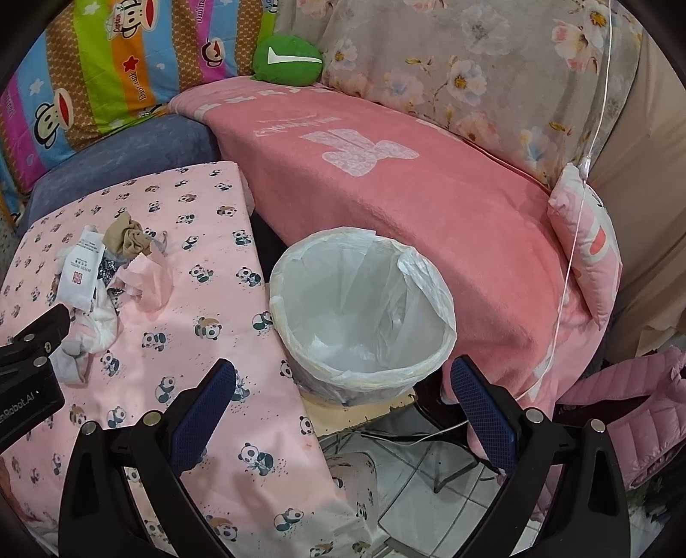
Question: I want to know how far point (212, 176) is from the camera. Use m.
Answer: About 0.475 m

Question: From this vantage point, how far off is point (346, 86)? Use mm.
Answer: About 971 mm

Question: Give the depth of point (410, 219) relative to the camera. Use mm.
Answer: About 427 mm

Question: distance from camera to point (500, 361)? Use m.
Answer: About 0.383 m

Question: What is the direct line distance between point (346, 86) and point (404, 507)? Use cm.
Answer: About 177.3 cm

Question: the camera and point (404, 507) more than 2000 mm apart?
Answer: No

